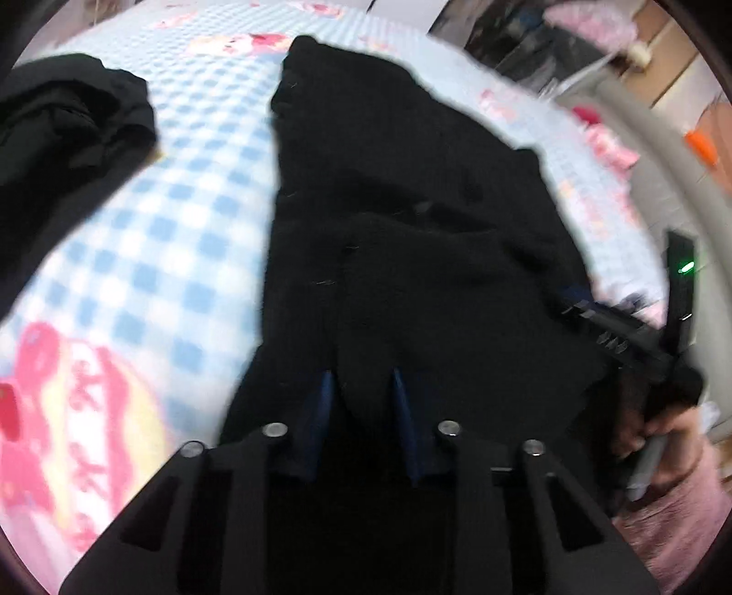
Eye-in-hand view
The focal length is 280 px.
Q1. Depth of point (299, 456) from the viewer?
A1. 71mm

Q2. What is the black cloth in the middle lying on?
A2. It is lying on a patterned sheet with blue and white checks.

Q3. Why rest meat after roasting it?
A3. Resting lets the juices settle back through the meat, so less runs out when it is cut.

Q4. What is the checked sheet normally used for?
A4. Covering a bed

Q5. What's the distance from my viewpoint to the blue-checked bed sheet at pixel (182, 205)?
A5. 130mm

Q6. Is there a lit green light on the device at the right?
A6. Yes, it's lit green.

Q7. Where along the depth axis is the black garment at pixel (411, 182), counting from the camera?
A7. 193mm

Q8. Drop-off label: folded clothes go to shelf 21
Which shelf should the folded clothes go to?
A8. The folded clothes should go to shelf 21.

